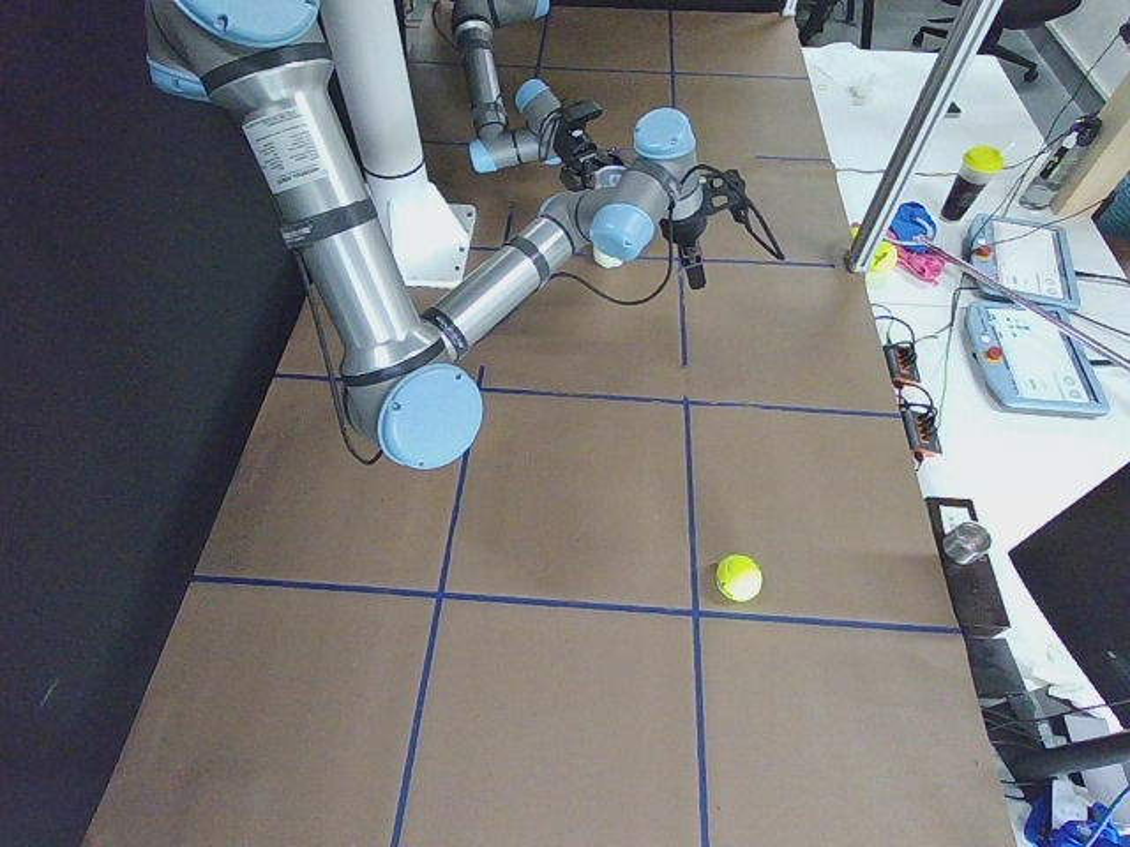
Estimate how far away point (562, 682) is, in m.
0.949
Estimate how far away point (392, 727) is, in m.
0.913
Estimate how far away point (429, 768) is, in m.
0.885
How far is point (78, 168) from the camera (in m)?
0.824
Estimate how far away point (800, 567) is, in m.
1.052
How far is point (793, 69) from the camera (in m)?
1.953
